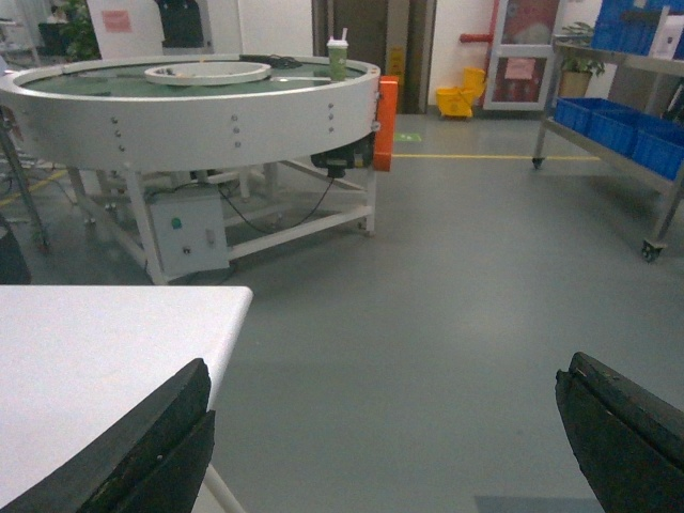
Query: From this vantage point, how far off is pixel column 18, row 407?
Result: 41.8 centimeters
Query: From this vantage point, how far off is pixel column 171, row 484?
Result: 8.3 centimeters
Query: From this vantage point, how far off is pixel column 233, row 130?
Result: 146.9 centimeters
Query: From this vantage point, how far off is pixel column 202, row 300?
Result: 56.6 centimeters
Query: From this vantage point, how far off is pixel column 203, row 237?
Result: 168.6 centimeters
